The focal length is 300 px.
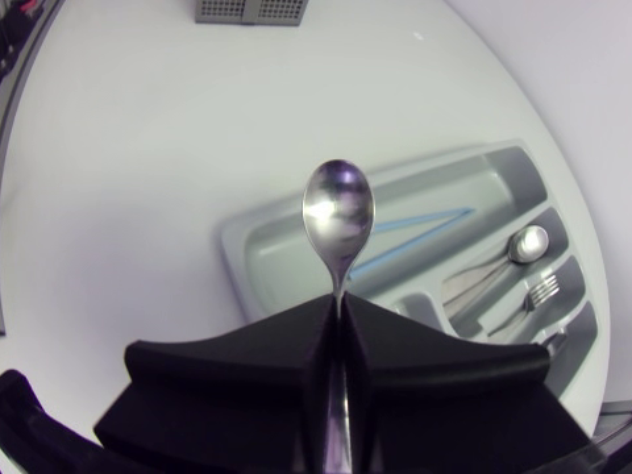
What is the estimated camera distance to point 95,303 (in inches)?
6.94

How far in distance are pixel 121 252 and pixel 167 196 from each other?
0.058 meters

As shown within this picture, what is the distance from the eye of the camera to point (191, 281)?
205 millimetres

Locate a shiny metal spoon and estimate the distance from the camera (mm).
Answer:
(337,216), 107 mm

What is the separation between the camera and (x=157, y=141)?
0.230 meters

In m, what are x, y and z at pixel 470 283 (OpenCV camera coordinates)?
(0.151, 0.048, 0.264)

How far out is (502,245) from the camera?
0.966ft

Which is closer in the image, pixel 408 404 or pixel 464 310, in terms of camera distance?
pixel 408 404

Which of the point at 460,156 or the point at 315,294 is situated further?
the point at 460,156

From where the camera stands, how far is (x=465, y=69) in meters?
0.421

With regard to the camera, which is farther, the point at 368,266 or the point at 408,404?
the point at 368,266

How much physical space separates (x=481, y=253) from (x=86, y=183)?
34.1cm

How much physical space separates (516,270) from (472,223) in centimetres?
8.3

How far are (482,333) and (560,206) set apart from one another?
1.154 feet

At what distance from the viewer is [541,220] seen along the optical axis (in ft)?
0.953

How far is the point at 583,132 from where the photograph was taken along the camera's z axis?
1.300 feet

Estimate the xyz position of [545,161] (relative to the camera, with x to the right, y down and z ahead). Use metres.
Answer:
(0.408, -0.132, 0.407)

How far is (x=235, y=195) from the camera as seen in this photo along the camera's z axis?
0.235m
